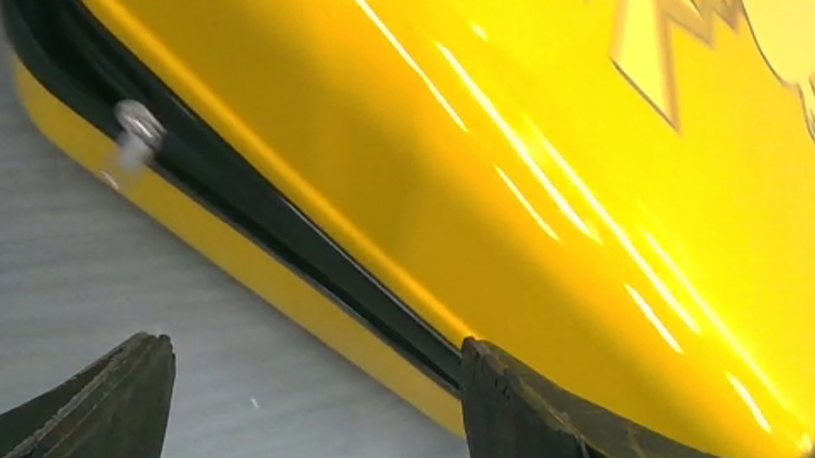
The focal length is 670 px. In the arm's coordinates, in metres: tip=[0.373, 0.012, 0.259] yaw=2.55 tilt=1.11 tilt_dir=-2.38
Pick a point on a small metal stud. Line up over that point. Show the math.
Small metal stud: at (137, 130)
Going straight down, the gripper lands at: (145, 376)
Gap right in the picture ~ -0.028 m
Gap up in the picture ~ 0.090 m
Picture right, in the arm's axes = (cos(yaw), sin(yaw)) = (cos(2.55), sin(2.55)) = (-0.830, 0.558)
Picture up, in the arm's axes = (-sin(yaw), cos(yaw)) = (-0.558, -0.830)
Move = gap right * picture right + gap up * picture up = -0.028 * (-0.830, 0.558) + 0.090 * (-0.558, -0.830) = (-0.027, -0.090) m
New position = tip + move = (0.373, 0.012) + (-0.027, -0.090) = (0.346, -0.078) m
Length of the move = sqrt((-0.027)**2 + (-0.090)**2) = 0.094 m
Lined up before moving (within 0.02 m)? 0.094 >= 0.02, so no
